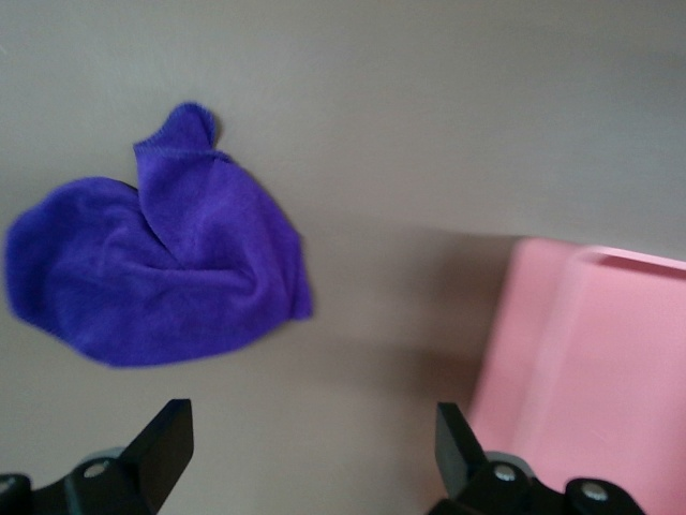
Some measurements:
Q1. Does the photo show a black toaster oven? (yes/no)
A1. no

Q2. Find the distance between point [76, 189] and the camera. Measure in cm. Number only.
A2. 30.9

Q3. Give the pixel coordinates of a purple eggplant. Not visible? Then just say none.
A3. none

